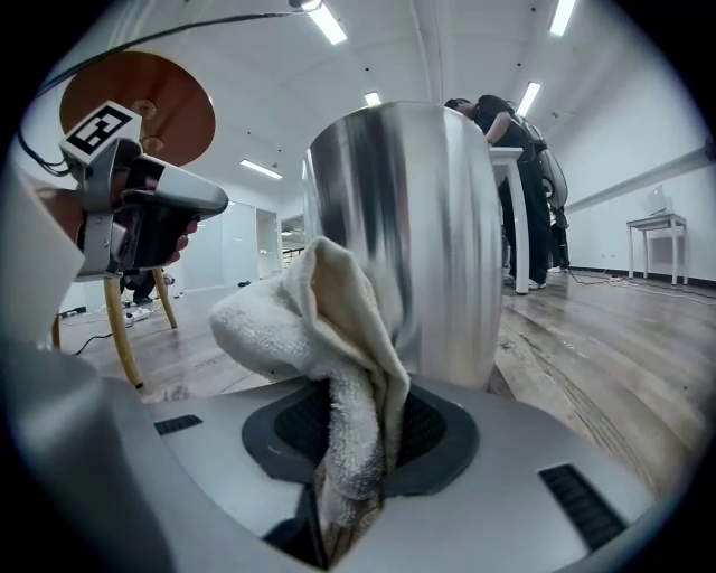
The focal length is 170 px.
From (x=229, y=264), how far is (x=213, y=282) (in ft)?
2.300

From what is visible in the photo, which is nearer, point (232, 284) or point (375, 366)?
point (375, 366)

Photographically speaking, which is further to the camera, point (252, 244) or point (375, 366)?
point (252, 244)

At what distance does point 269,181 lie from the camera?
15.387 feet

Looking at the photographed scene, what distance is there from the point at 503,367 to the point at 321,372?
0.949 ft

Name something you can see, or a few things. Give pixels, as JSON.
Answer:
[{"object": "shiny bin wall", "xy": [436, 225]}, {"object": "cloth", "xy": [336, 335]}]

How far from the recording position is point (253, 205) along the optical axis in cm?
440.7

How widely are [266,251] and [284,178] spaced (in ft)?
8.559

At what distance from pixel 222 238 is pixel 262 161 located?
8.162 feet

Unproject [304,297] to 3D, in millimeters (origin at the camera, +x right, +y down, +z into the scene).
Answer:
(-27, 4, 79)

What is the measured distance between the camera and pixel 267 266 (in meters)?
5.653

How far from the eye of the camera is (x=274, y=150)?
3606 mm

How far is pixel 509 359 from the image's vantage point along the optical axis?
22.0cm

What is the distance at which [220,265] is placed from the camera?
3.709 metres

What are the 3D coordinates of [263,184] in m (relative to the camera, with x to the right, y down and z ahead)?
(-3.158, -3.382, 4.541)

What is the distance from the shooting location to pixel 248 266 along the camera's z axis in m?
4.598

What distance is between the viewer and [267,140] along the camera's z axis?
318.8 centimetres
